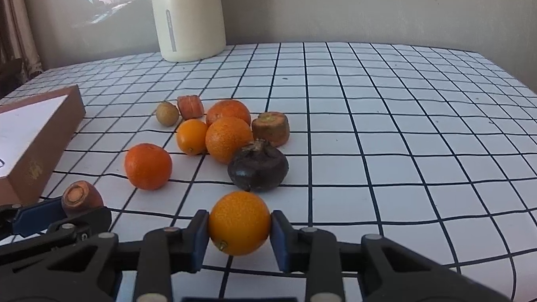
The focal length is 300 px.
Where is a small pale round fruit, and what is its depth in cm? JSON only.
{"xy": [166, 113], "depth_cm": 31.9}
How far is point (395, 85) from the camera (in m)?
0.37
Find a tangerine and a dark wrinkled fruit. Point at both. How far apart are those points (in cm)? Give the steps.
Tangerine: pixel (147, 163), depth ≈ 22.4 cm
Dark wrinkled fruit: pixel (259, 166), depth ≈ 21.5 cm
Gap in the image plane ≈ 8.7 cm
Depth gap = 22.4 - 21.5 = 0.9 cm
Total distance = sqrt(gap in the image plane^2 + depth gap^2) = sqrt(8.7^2 + 0.9^2) = 8.7 cm
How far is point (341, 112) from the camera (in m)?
0.32
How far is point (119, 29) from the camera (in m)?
0.67
